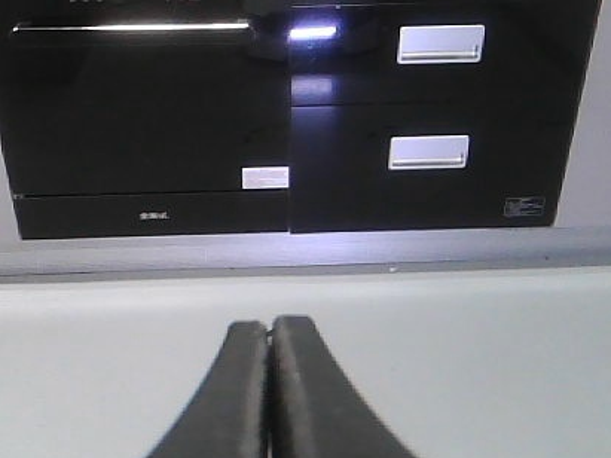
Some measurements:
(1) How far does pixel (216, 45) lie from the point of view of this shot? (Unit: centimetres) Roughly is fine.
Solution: About 137 centimetres from the camera.
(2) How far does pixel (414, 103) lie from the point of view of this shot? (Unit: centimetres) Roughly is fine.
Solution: About 148 centimetres from the camera.
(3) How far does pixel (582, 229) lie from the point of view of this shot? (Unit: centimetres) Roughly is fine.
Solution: About 169 centimetres from the camera.
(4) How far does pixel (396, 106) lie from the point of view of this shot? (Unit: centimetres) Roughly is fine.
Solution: About 148 centimetres from the camera.
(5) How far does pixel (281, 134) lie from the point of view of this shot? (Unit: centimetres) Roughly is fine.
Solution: About 149 centimetres from the camera.
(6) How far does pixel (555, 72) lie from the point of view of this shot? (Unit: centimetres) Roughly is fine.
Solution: About 147 centimetres from the camera.
